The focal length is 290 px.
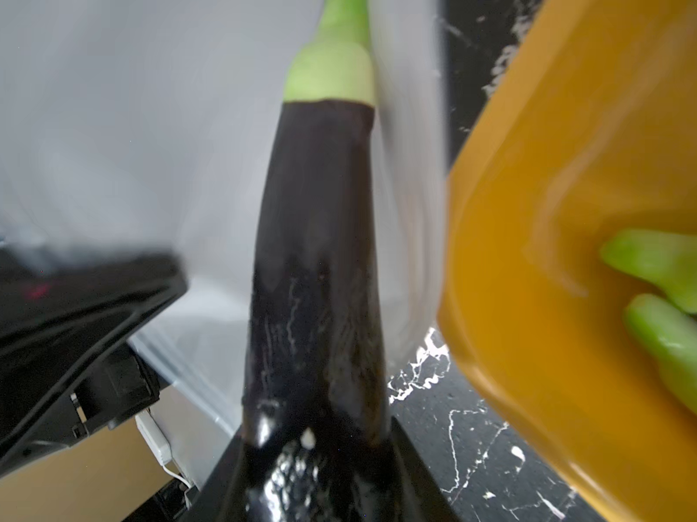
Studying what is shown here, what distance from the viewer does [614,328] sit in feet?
0.397

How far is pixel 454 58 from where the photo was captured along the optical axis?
138 mm

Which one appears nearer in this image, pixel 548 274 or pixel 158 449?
pixel 548 274

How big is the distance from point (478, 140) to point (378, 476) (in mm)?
79

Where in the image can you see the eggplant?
[317, 271]

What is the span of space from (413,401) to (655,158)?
16.7 centimetres

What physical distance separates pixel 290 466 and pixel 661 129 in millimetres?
146

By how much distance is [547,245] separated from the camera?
0.419ft

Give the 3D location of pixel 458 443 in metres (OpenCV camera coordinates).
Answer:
(0.070, 0.110, 0.192)

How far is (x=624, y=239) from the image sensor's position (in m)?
0.111

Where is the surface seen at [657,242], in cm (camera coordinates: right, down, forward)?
(10.0, -0.5, 10.4)

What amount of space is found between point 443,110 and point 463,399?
0.152 m

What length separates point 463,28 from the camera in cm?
13.3

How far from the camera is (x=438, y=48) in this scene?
13.9 centimetres

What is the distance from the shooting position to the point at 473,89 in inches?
5.40

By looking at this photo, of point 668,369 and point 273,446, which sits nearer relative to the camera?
point 273,446

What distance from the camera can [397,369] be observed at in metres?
0.203

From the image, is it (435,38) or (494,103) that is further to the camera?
(435,38)
